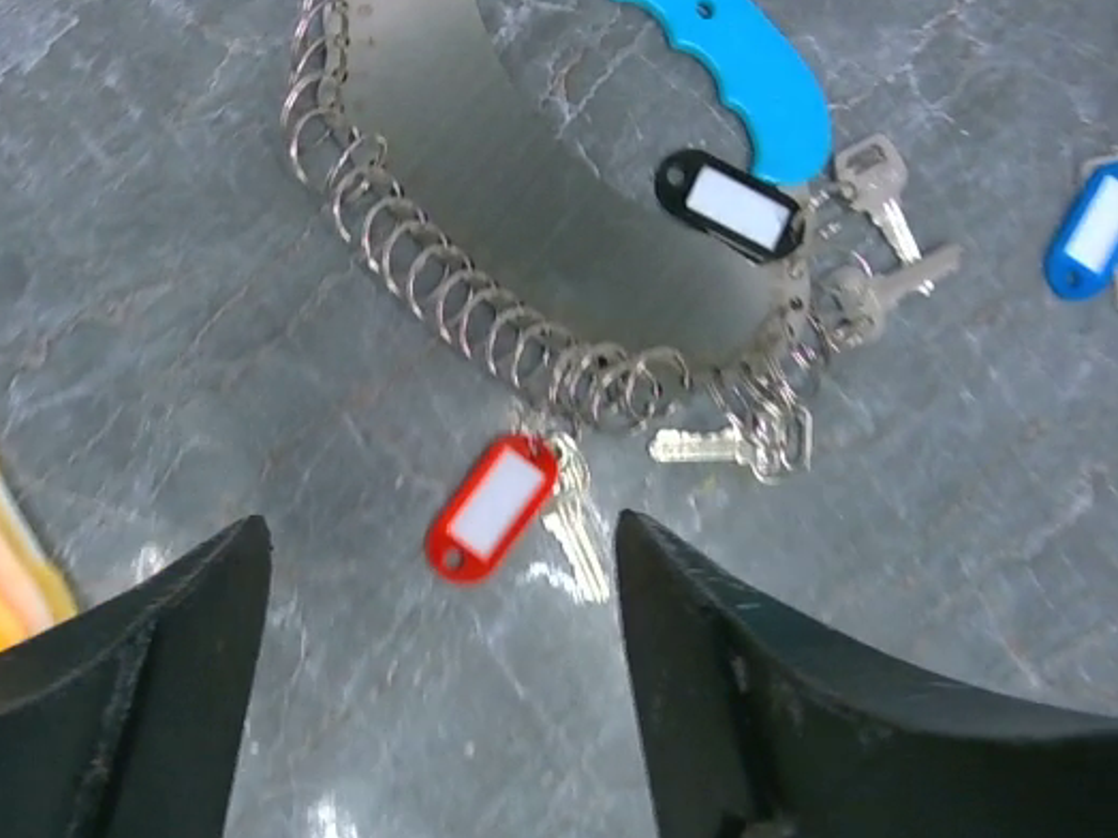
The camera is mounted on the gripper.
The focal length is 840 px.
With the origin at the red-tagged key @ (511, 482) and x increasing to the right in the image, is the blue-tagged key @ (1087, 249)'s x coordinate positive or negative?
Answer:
positive
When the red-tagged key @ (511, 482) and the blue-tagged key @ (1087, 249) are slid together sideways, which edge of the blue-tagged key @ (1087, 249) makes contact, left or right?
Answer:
left
